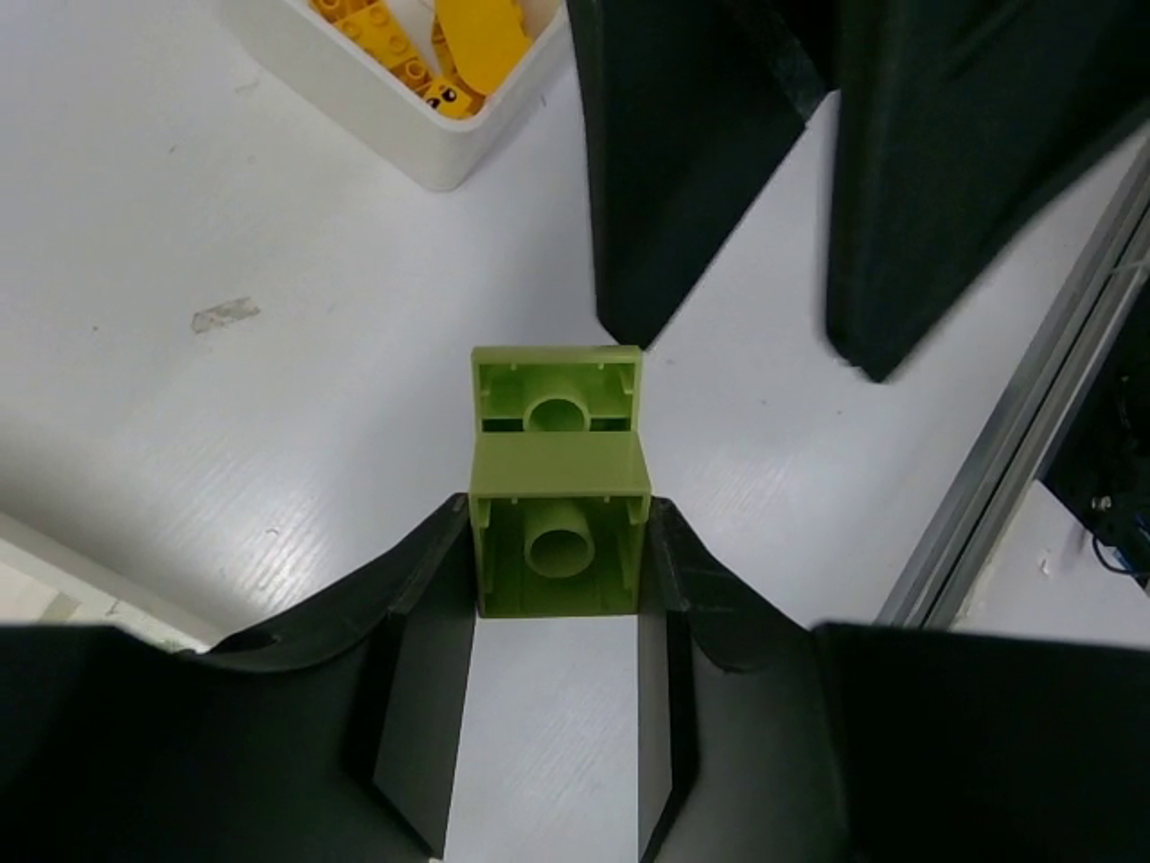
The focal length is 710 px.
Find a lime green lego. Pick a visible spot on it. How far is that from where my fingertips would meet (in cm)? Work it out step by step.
Where the fingertips would meet: at (546, 517), depth ~ 14.9 cm
Lime green lego: at (561, 480), depth ~ 12.5 cm
Ahead = object depth - fingertip depth = 12.5 - 14.9 = -2.4 cm
Right of the fingertips ~ 0.4 cm
Down from the fingertips ~ -0.9 cm
Straight-line distance = sqrt(ahead**2 + right**2 + down**2) = sqrt((-2.4)**2 + 0.4**2 + (-0.9)**2) = 2.6 cm
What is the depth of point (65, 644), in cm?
3.7
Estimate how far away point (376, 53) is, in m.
0.34
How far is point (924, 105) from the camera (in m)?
0.08
